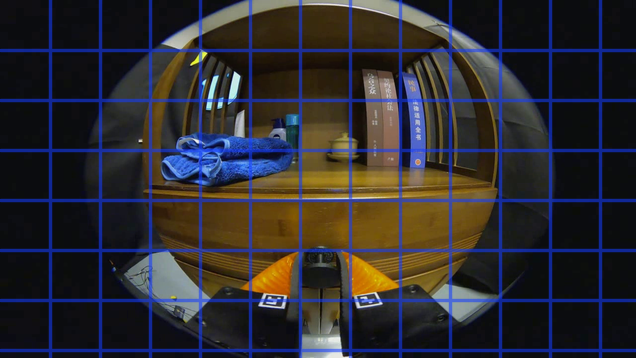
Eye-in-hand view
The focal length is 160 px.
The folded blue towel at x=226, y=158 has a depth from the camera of 17 centimeters.
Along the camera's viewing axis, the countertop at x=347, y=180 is 19 centimeters out.
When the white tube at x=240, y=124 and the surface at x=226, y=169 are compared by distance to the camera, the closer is the surface at x=226, y=169.
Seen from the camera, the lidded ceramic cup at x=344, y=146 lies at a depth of 38 centimeters.
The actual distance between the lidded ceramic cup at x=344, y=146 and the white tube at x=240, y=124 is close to 29 centimeters.
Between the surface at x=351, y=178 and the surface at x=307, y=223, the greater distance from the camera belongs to the surface at x=351, y=178.
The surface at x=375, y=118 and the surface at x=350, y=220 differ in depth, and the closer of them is the surface at x=350, y=220.
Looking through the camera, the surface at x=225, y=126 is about 38 centimeters away.
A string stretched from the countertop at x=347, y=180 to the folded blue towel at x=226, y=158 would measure 15 centimeters.
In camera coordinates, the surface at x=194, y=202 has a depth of 14 centimeters.
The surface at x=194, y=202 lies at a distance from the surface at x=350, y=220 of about 17 centimeters.
